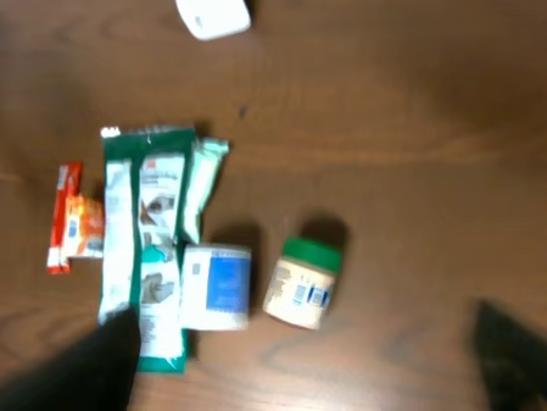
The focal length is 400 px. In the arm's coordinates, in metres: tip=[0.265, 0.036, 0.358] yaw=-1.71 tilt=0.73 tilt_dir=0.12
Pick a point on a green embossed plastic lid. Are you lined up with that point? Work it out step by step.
Green embossed plastic lid: pixel (305, 250)
Spot straight below the gripper: (375, 309)
Error right in the picture ≈ -0.065 m
Error up in the picture ≈ 0.059 m
Picture right, in the arm's axes = (cos(yaw), sin(yaw)) = (cos(-1.71), sin(-1.71)) = (-0.139, -0.990)
Picture up, in the arm's axes = (-sin(yaw), cos(yaw)) = (0.990, -0.139)
Move = error right · picture right + error up · picture up = -0.065 · (-0.139, -0.990) + 0.059 · (0.990, -0.139) = (0.067, 0.056) m
Goal = tip + move = (0.265, 0.036) + (0.067, 0.056) = (0.332, 0.092) m
Distance to move = √(0.067² + 0.056²) = 0.087 m
Lined up (within 0.02 m)? 0.087 ≥ 0.02, so no
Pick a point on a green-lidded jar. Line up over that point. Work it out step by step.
Green-lidded jar: pixel (299, 294)
Spot straight below the gripper: (375, 309)
Error right in the picture ≈ -0.070 m
Error up in the picture ≈ 0.015 m
Picture right, in the arm's axes = (cos(yaw), sin(yaw)) = (cos(-1.71), sin(-1.71)) = (-0.139, -0.990)
Picture up, in the arm's axes = (-sin(yaw), cos(yaw)) = (0.990, -0.139)
Move = error right · picture right + error up · picture up = -0.070 · (-0.139, -0.990) + 0.015 · (0.990, -0.139) = (0.025, 0.067) m
Goal = tip + move = (0.265, 0.036) + (0.025, 0.067) = (0.290, 0.103) m
Distance to move = √(0.025² + 0.067²) = 0.072 m
Already lined up (within 0.02 m)? 0.072 ≥ 0.02, so no
